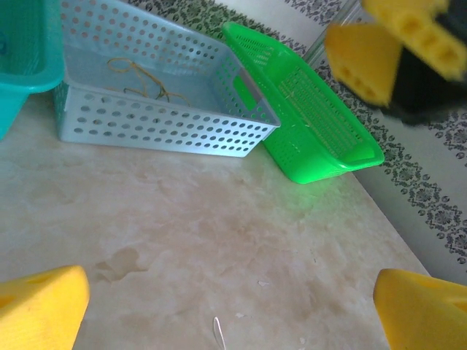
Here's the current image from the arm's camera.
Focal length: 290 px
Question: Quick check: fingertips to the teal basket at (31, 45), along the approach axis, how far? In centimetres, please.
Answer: Measured along the approach axis, the fingertips are short of the teal basket at (31, 45) by 21.1 cm.

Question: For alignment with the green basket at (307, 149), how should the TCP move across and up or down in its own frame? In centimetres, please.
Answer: The sideways and vertical offset from the gripper's axis to the green basket at (307, 149) is 11.8 cm to the right and 8.3 cm down.

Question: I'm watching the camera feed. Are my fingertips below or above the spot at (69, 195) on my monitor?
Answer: The fingertips appear below the spot at (69, 195) in the picture.

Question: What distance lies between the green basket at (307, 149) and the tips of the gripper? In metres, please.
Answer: Distance from the claw tips to the green basket at (307, 149) is estimated at 0.376 m.

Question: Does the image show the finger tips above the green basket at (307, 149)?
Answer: No.

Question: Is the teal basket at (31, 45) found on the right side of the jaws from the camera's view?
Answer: no

